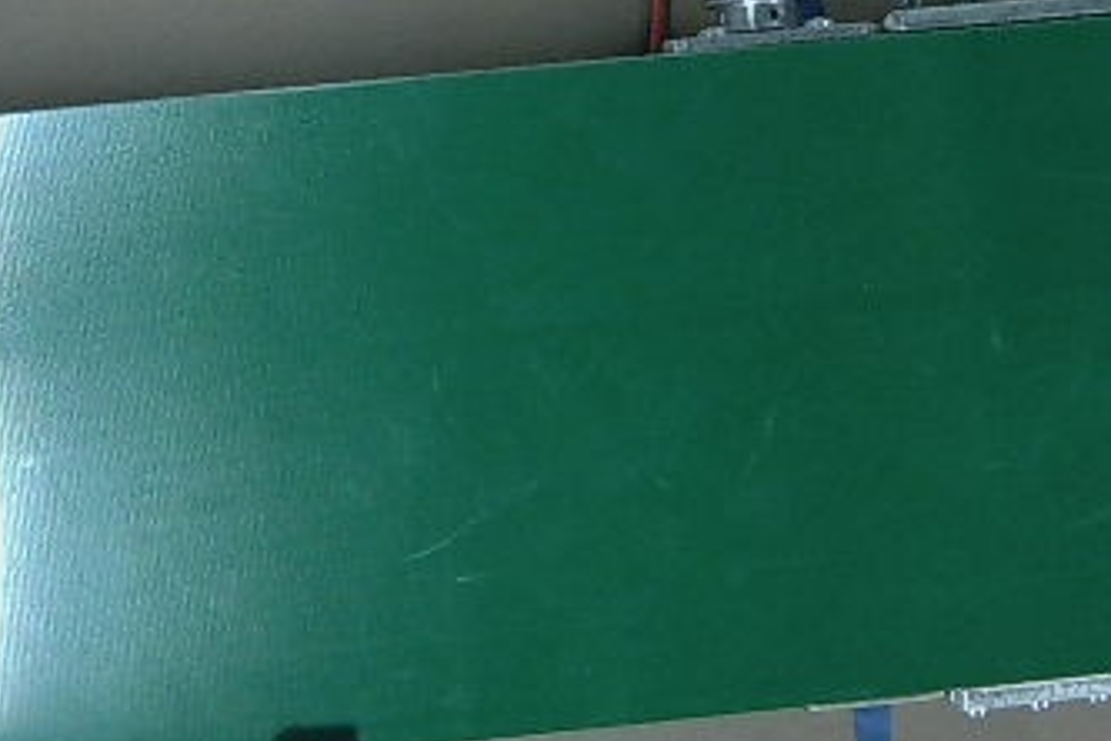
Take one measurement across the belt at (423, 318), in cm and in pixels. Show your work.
Real size ≈ 14.8 cm
Edge pixels: (403, 80), (460, 739)
Apparent size = √((460 - 403)² + (739 - 80)²) = 661 px
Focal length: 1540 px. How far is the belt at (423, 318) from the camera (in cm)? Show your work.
Depth = focal length · real size / apparent size = 1540 · 14.8 / 661 = 34.5 cm
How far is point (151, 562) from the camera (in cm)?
34.3
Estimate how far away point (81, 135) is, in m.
0.346
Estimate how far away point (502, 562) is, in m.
0.347
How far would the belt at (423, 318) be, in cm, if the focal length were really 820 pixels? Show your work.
Depth = focal length · real size / apparent size = 820 · 14.8 / 661 = 18.4 cm
